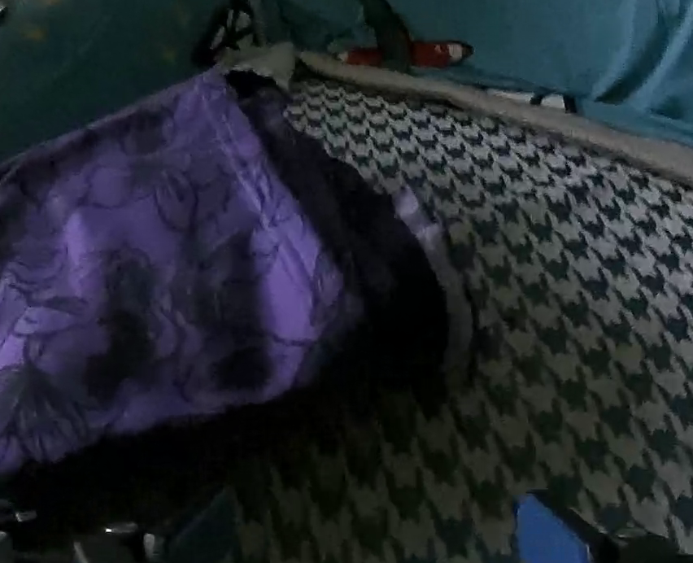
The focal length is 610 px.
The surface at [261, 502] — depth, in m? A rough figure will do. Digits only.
0.24
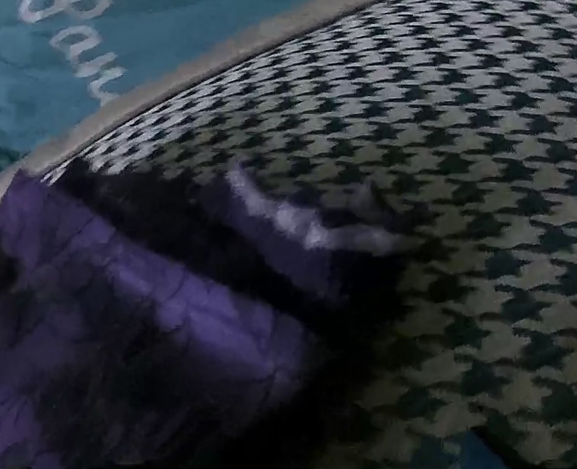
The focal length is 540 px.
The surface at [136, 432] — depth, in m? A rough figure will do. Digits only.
0.18
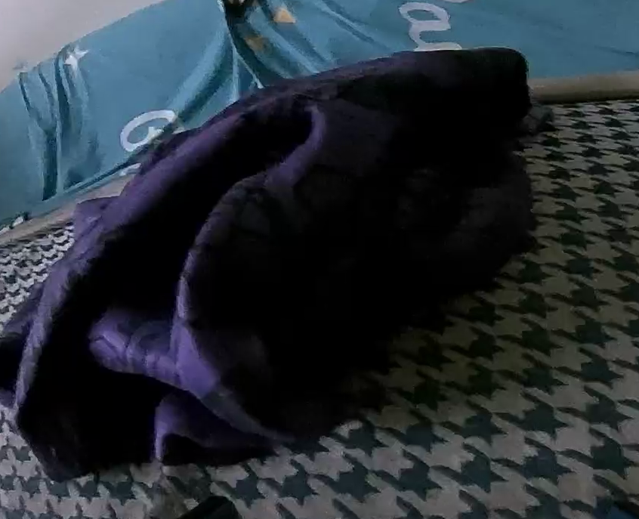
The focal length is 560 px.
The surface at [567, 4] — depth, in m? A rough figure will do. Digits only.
0.41
